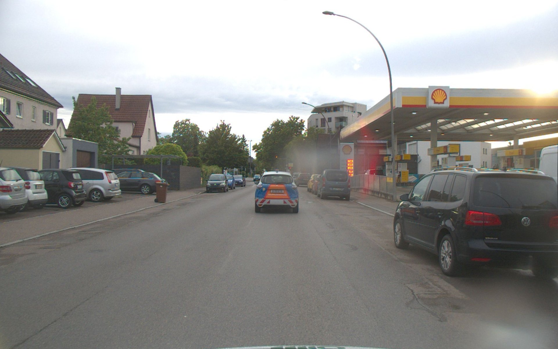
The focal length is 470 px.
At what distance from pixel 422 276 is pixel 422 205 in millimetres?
2130

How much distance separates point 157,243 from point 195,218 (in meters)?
5.85

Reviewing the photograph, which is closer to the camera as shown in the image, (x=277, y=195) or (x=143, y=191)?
(x=277, y=195)

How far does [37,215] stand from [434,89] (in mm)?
20963

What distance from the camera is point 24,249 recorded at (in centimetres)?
1011

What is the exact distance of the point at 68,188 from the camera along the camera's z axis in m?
19.2

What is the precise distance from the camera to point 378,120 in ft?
115

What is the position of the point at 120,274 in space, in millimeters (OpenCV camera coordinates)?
(-2552, 1536, 7356)

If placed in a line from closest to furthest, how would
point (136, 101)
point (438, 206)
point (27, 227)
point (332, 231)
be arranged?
point (438, 206), point (332, 231), point (27, 227), point (136, 101)

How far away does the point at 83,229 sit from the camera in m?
14.1

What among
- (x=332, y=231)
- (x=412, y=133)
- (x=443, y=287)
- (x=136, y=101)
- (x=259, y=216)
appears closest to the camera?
(x=443, y=287)

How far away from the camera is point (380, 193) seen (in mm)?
30494

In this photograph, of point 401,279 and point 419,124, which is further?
point 419,124

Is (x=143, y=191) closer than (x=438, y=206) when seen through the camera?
No

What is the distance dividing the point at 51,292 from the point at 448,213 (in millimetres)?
5998

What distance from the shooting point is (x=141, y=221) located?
51.1 ft

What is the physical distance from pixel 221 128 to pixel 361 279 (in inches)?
2672

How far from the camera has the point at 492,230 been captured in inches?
247

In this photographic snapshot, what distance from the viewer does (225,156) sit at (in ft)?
231

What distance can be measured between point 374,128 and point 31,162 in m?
26.8

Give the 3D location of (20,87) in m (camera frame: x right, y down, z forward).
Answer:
(-22.12, -6.73, 39.48)

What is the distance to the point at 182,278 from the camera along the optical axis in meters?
6.90

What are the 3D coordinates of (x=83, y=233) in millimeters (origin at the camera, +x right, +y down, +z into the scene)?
(-5549, 1627, 13029)
